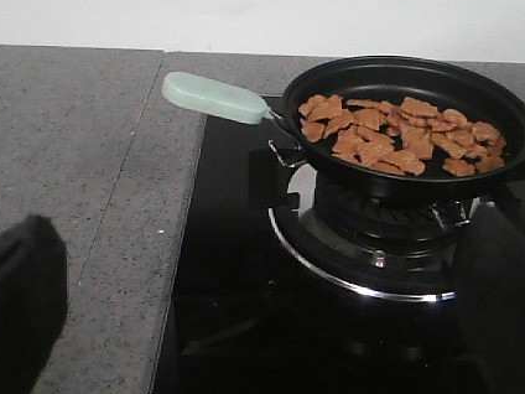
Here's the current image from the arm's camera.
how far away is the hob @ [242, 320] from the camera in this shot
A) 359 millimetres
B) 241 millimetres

A

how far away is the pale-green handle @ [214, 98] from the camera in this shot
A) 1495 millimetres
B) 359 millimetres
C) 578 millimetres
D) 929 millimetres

B

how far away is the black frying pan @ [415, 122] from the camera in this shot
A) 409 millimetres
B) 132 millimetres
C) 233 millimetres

A

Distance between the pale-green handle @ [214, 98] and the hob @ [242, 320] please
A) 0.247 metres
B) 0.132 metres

B

